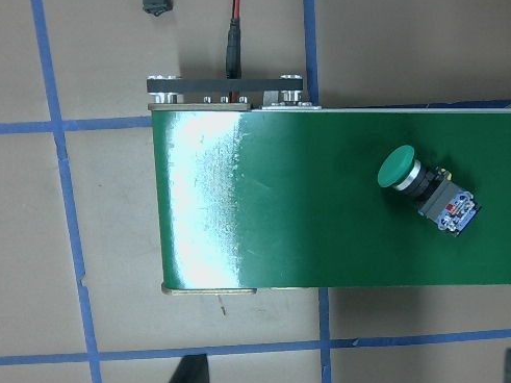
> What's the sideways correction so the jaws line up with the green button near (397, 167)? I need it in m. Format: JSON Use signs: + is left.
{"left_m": -0.050}
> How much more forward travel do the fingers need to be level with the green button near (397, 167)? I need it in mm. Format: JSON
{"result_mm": 225}
